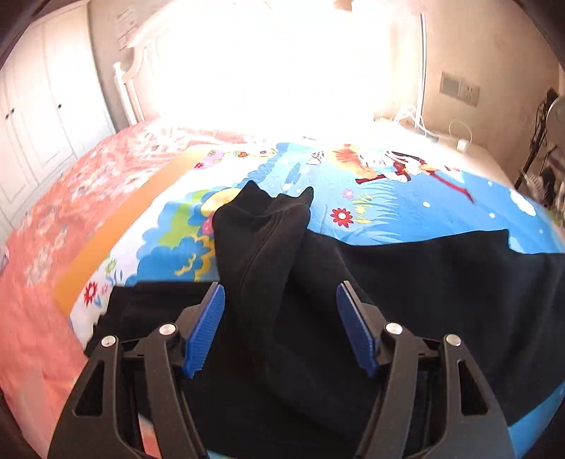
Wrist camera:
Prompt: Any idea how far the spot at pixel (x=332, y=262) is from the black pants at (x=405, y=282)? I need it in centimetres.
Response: 9.3 centimetres.

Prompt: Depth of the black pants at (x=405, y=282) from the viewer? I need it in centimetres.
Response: 21.4 centimetres.

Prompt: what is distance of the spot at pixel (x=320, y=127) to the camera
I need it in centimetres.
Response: 53.8 centimetres.

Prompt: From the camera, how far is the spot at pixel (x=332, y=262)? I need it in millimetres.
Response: 218 millimetres.

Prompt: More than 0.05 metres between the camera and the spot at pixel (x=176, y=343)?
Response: Yes.

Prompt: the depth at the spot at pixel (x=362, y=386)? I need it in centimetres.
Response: 14.9 centimetres.

